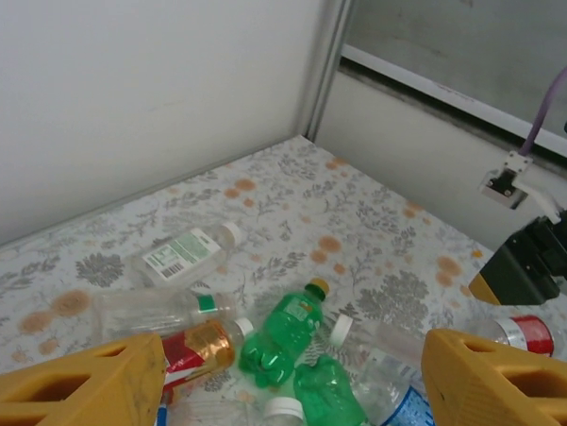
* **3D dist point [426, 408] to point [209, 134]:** 59.7 centimeters
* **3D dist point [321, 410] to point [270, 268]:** 22.9 centimeters
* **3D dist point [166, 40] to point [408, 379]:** 57.2 centimeters
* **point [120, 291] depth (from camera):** 46.7 centimeters
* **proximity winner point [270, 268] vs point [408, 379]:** Point [408, 379]
